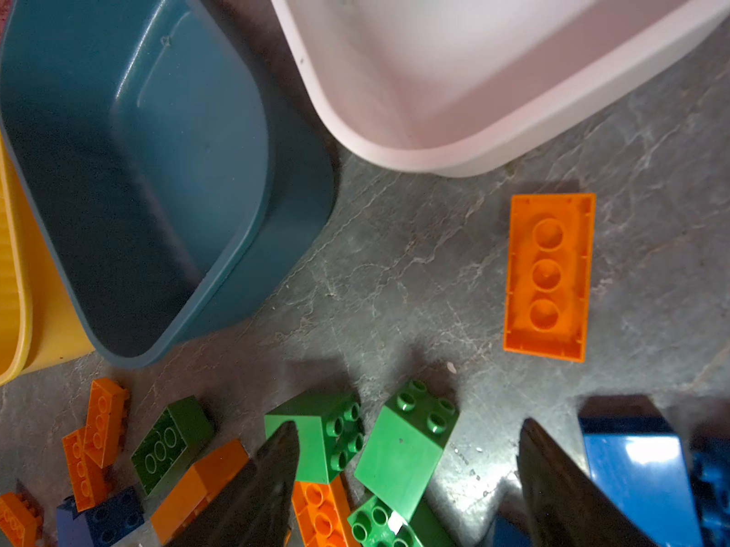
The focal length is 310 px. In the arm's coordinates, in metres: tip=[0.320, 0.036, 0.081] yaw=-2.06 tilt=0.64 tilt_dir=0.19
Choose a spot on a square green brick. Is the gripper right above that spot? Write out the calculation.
Square green brick: at (319, 438)
Going straight down, the gripper lands at: (458, 372)
Offset right in the picture ≈ -0.062 m
Offset up in the picture ≈ -0.030 m
Picture right, in the arm's axes = (cos(yaw), sin(yaw)) = (cos(-2.06), sin(-2.06)) = (-0.470, -0.883)
Picture up, in the arm's axes = (-sin(yaw), cos(yaw)) = (0.883, -0.470)
Move = offset right × picture right + offset up × picture up = -0.062 × (-0.470, -0.883) + (-0.030) × (0.883, -0.470) = (0.003, 0.069) m
Target = tip + move = (0.320, 0.036) + (0.003, 0.069) = (0.323, 0.105) m
Length of the move = √(0.003² + 0.069²) = 0.069 m
Lined up (within 0.02 m)? 0.069 ≥ 0.02, so no
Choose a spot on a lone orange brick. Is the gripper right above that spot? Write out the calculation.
Lone orange brick: at (547, 276)
Going straight down, the gripper lands at: (458, 372)
Offset right in the picture ≈ 0.042 m
Offset up in the picture ≈ 0.047 m
Picture right, in the arm's axes = (cos(yaw), sin(yaw)) = (cos(-2.06), sin(-2.06)) = (-0.470, -0.883)
Picture up, in the arm's axes = (-sin(yaw), cos(yaw)) = (0.883, -0.470)
Move = offset right × picture right + offset up × picture up = 0.042 × (-0.470, -0.883) + 0.047 × (0.883, -0.470) = (0.022, -0.059) m
Target = tip + move = (0.320, 0.036) + (0.022, -0.059) = (0.342, -0.023) m
Length of the move = √(0.022² + (-0.059)²) = 0.063 m
Lined up (within 0.02 m)? 0.063 ≥ 0.02, so no
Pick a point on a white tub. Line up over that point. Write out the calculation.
White tub: at (445, 156)
Going straight down, the gripper lands at: (458, 372)
Offset right in the picture ≈ 0.014 m (as if seen from straight overhead; perspective puts the point's pixel left of the landing spot)
Offset up in the picture ≈ 0.081 m
Picture right, in the arm's axes = (cos(yaw), sin(yaw)) = (cos(-2.06), sin(-2.06)) = (-0.470, -0.883)
Picture up, in the arm's axes = (-sin(yaw), cos(yaw)) = (0.883, -0.470)
Move = offset right × picture right + offset up × picture up = 0.014 × (-0.470, -0.883) + 0.081 × (0.883, -0.470) = (0.065, -0.050) m
Target = tip + move = (0.320, 0.036) + (0.065, -0.050) = (0.385, -0.014) m
Length of the move = √(0.065² + (-0.050)²) = 0.082 m
Lined up before the move (within 0.02 m)? 0.082 ≥ 0.02, so no
